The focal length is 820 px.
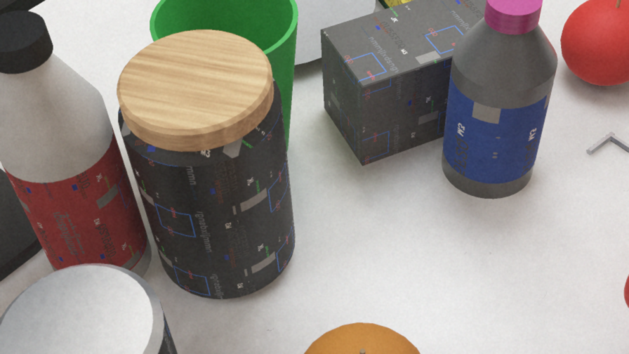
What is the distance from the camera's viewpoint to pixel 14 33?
0.38 meters

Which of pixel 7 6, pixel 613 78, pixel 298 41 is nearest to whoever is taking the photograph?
pixel 7 6

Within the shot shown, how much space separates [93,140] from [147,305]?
0.10 metres

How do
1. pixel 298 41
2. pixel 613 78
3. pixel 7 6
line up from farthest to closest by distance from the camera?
pixel 298 41 → pixel 613 78 → pixel 7 6

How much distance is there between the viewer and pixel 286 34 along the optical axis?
473mm

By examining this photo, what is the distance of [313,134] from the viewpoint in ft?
1.88

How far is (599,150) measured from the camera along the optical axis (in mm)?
552

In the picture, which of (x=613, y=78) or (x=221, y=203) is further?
(x=613, y=78)

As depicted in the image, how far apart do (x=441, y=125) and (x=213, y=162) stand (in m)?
0.21

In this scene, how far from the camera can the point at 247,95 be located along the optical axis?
1.298 feet

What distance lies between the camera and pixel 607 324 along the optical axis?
46.4 cm

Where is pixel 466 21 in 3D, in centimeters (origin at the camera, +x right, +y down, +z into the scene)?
(9.9, -10.1, 53.4)

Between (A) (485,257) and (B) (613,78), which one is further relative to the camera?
(B) (613,78)

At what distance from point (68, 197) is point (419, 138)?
0.24 m

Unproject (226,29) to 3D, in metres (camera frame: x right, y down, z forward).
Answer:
(-0.058, -0.097, 0.538)

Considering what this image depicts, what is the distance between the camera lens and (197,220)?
0.42m

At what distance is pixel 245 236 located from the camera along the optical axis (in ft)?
1.45

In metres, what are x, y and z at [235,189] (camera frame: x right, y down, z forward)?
(-0.040, 0.006, 0.412)

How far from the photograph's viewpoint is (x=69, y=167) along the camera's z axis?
40.7 centimetres

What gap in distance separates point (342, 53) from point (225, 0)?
8.2 cm

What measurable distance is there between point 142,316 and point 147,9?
385 millimetres

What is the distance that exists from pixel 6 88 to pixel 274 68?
0.504 ft
